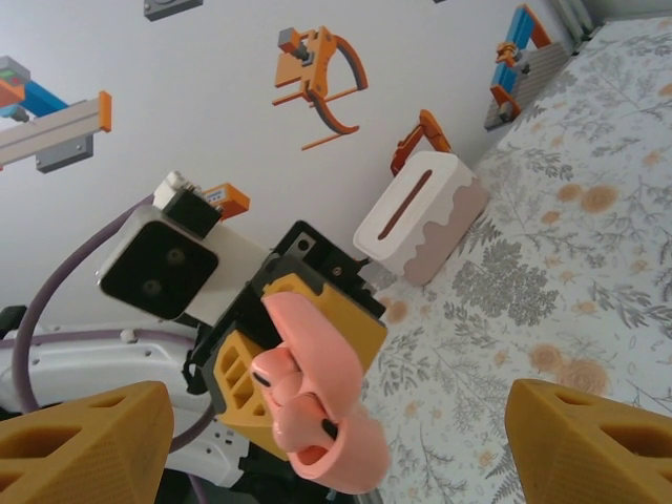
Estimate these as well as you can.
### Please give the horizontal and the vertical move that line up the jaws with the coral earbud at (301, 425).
left by 1.0 centimetres, down by 2.2 centimetres

